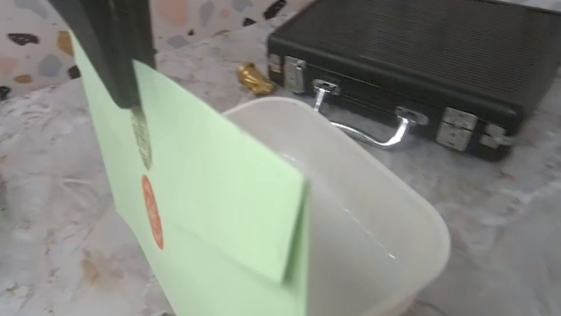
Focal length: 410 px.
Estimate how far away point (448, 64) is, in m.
0.43
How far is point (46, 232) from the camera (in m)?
0.43
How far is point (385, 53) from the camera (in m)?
0.45
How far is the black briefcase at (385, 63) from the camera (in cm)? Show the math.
Real span ≈ 29.3 cm
Opposite edges: (268, 43), (545, 92)
Span in pixels = sqrt((545 - 268)^2 + (92 - 43)^2) = 281 px
Depth = focal length * real span / span in pixels = 410 * 29.3 / 281 = 42.8 cm
